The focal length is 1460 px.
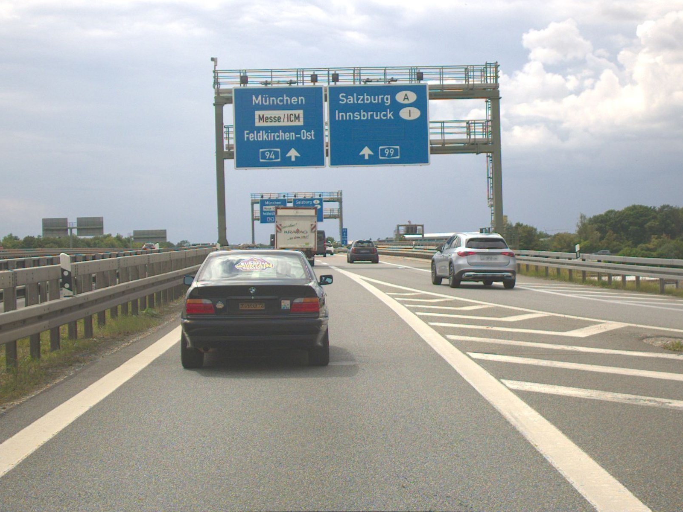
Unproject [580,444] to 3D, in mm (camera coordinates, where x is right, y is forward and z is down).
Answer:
(1753, 10719, 1371)

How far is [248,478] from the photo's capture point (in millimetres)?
9328

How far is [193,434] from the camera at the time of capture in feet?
37.3

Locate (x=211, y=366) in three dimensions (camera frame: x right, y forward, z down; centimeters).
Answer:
(-142, 1596, 120)

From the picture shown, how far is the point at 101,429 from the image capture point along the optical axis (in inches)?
460

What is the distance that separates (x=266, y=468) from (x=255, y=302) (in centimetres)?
534

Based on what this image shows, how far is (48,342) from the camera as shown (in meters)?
18.3

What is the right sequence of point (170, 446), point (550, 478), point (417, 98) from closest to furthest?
point (550, 478), point (170, 446), point (417, 98)

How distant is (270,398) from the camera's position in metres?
14.0

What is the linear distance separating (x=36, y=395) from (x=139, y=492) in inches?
232

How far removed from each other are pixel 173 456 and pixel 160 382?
206 inches

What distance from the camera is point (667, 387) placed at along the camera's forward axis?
14.5 metres

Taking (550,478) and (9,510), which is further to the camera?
(550,478)

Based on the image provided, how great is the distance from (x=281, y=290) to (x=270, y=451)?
15.0 ft

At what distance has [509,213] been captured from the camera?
253 ft

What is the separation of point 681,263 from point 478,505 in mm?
33700

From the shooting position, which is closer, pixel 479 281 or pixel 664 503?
pixel 664 503

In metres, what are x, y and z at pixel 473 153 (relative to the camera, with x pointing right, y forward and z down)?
(6.93, 77.02, -5.36)

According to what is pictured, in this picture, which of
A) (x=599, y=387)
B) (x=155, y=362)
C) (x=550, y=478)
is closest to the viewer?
(x=550, y=478)

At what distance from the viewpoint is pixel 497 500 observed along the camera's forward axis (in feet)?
28.3

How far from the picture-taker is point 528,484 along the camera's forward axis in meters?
9.10

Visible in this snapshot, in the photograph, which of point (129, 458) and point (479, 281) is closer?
point (129, 458)

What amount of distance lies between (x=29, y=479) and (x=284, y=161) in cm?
6715
